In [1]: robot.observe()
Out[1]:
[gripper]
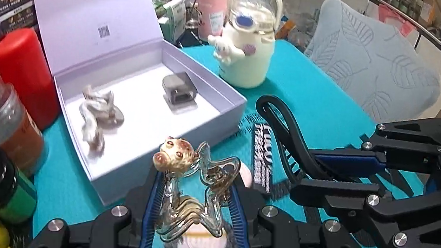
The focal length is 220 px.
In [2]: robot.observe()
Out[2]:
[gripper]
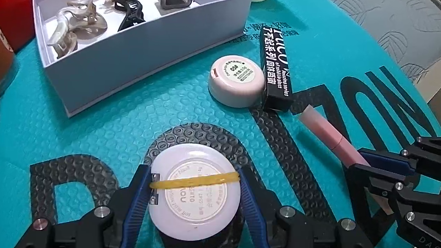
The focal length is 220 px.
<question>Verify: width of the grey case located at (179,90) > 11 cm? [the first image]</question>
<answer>No</answer>
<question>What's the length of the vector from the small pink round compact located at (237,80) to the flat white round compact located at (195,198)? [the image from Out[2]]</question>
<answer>Approximately 10.5 cm</answer>
